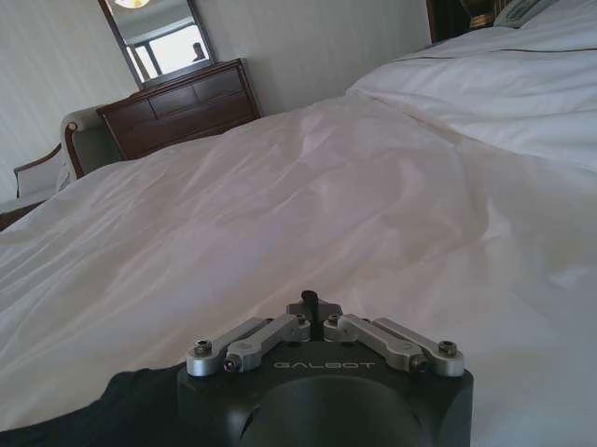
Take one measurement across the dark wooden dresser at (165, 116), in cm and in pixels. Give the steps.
True size ≈ 108.9 cm
Edges: (113, 135), (250, 87)
Size in the image = √((250 − 113)² + (135 − 87)²) = 145 px
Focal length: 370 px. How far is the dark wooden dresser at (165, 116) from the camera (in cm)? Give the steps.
Distance = focal length × true size / size in the image = 370 × 108.9 / 145 = 277.9 cm
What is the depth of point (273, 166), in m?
0.705
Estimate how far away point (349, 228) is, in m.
0.412
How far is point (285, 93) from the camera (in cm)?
306.9
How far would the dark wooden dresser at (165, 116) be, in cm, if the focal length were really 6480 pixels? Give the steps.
Distance = focal length × true size / size in the image = 6480 × 108.9 / 145 = 4866.7 cm
